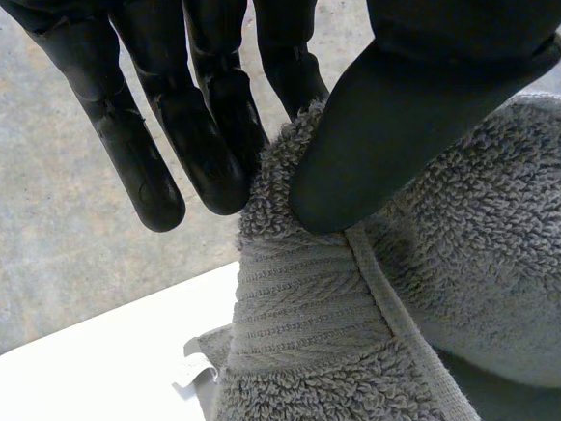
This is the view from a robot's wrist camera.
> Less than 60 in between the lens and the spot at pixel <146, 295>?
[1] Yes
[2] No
1
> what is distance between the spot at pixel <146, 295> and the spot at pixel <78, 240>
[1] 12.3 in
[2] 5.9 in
2
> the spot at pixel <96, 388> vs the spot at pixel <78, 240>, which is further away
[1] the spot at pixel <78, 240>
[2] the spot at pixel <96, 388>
1
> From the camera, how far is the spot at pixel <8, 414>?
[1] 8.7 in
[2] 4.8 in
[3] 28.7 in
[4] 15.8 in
4
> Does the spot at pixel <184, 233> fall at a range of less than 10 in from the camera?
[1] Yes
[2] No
2
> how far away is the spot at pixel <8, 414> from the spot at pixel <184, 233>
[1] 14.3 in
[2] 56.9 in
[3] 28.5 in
1
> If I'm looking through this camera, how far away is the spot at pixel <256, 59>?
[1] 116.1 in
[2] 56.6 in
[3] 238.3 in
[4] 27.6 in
4
